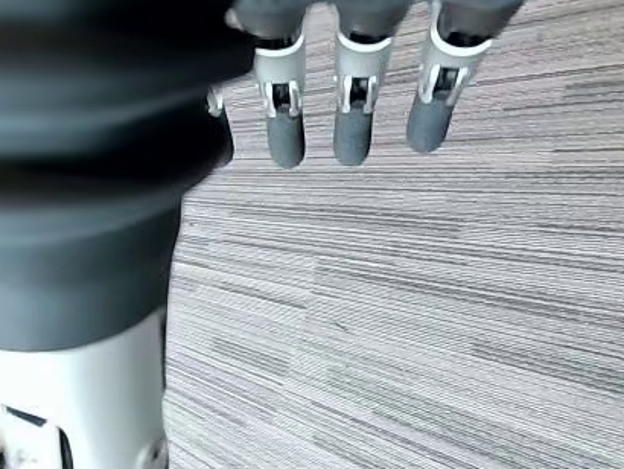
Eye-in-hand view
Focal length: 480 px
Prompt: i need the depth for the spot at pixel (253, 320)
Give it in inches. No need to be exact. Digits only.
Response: 35

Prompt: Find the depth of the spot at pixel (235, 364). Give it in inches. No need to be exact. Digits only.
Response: 35

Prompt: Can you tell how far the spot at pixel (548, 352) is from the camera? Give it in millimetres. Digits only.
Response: 631

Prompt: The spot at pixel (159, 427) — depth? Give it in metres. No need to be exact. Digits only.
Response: 0.08

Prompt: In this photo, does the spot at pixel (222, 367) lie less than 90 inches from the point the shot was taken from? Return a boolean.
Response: true

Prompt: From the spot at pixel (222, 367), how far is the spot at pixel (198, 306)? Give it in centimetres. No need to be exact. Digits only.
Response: 15

